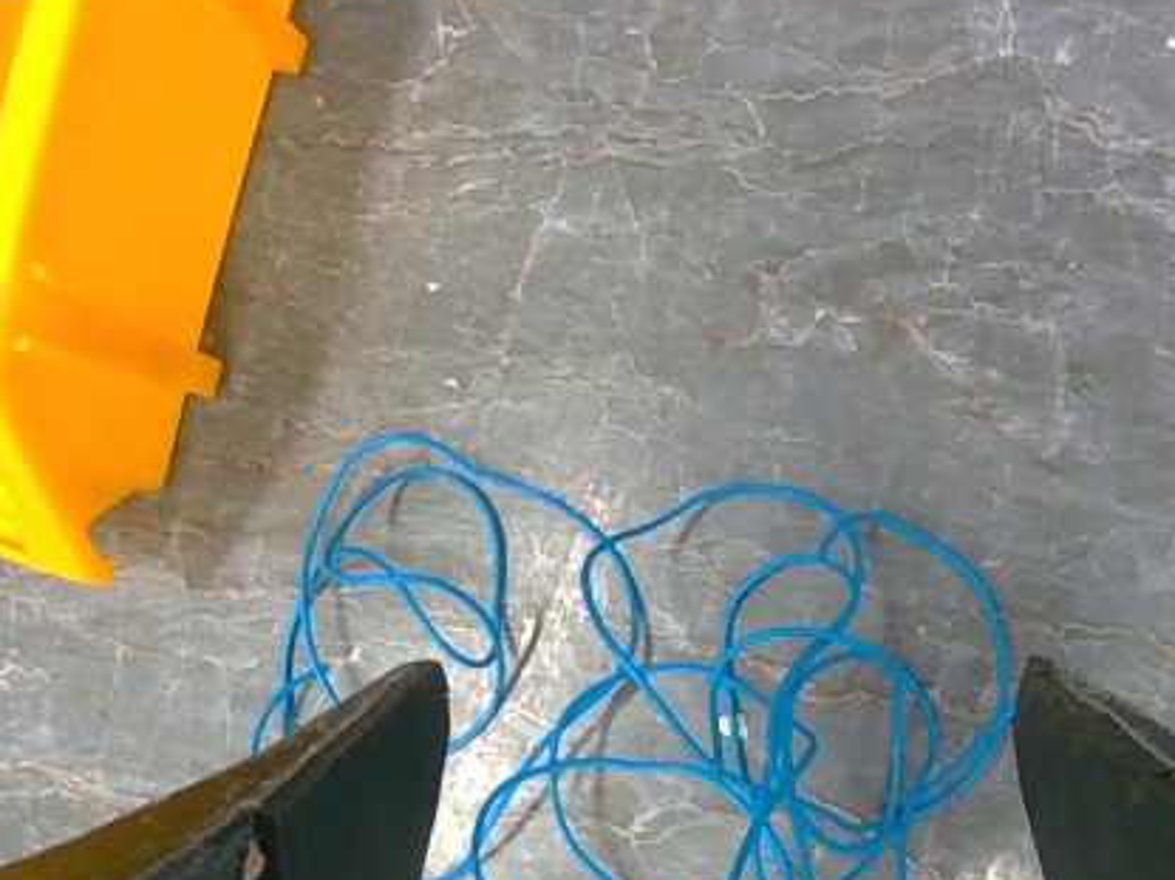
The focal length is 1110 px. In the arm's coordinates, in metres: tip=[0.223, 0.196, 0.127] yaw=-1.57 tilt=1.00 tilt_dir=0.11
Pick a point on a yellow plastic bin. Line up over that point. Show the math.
Yellow plastic bin: at (103, 103)
Spot straight below the gripper: (807, 687)
Gap right in the picture ≈ -0.143 m
Gap up in the picture ≈ 0.125 m
Picture right, in the arm's axes = (cos(yaw), sin(yaw)) = (cos(-1.57), sin(-1.57)) = (0.001, -1.000)
Picture up, in the arm's axes = (-sin(yaw), cos(yaw)) = (1.000, 0.001)
Move = gap right × picture right + gap up × picture up = -0.143 × (0.001, -1.000) + 0.125 × (1.000, 0.001) = (0.125, 0.143) m
New position = tip + move = (0.223, 0.196) + (0.125, 0.143) = (0.348, 0.339) m
Distance to move = √(0.125² + 0.143²) = 0.190 m
Already lined up (within 0.02 m)? 0.190 ≥ 0.02, so no
